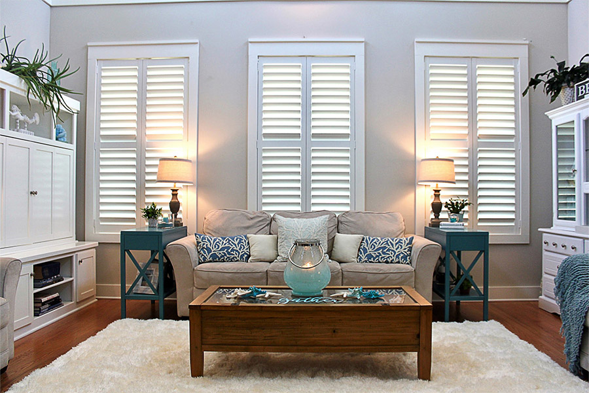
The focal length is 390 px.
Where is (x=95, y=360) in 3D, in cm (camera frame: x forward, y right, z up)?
(241, -123, -101)

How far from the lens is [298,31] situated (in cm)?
416

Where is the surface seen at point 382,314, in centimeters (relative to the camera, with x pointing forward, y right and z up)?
(216, 49, -65)

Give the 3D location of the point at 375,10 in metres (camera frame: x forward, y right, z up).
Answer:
(4.16, 0.87, 1.98)

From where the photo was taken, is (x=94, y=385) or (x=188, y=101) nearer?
(x=94, y=385)

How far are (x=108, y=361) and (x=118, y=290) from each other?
191 cm

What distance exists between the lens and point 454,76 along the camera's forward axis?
4117mm

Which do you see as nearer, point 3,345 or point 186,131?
point 3,345

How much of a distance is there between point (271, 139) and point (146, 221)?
1581mm

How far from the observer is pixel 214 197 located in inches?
164

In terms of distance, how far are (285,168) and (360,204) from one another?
87cm

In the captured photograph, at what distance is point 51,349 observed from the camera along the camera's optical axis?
8.78 ft

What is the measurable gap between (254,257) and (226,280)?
374mm

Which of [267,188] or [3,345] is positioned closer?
[3,345]

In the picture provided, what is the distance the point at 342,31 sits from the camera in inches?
163

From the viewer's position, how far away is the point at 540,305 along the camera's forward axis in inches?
148

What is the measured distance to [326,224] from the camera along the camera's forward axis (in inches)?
145

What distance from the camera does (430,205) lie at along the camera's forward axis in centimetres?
404

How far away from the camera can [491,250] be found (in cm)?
412

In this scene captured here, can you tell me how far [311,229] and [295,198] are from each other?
61cm

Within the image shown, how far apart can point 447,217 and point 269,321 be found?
261 centimetres
